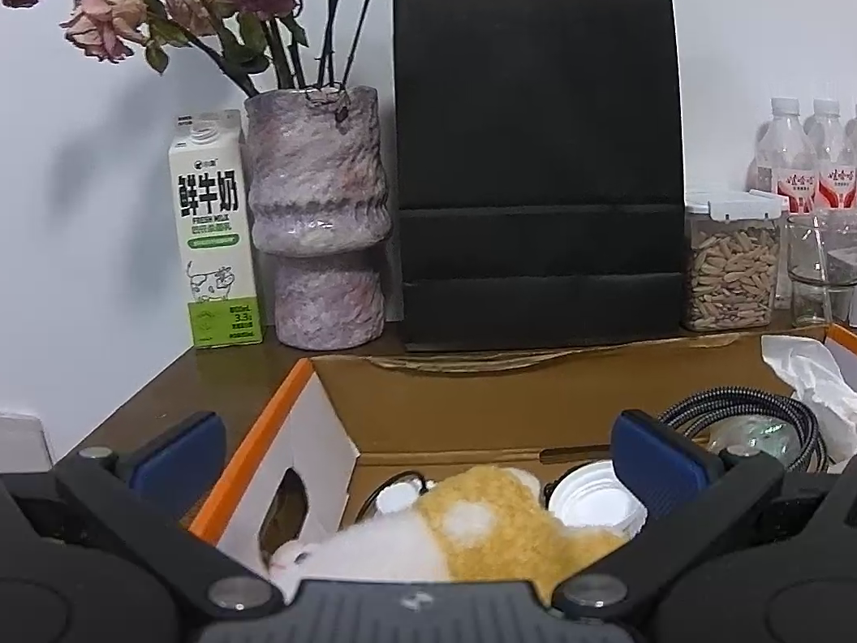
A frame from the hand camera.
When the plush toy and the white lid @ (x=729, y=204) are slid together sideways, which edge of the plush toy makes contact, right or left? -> Right.
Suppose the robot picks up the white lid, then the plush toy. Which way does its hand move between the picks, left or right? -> Left.
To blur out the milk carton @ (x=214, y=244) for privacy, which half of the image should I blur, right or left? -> Left.
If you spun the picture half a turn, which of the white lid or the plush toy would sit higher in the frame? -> The plush toy.
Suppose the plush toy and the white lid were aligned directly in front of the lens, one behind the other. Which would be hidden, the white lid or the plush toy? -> The white lid.
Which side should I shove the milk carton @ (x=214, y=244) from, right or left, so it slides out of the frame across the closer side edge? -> Right.
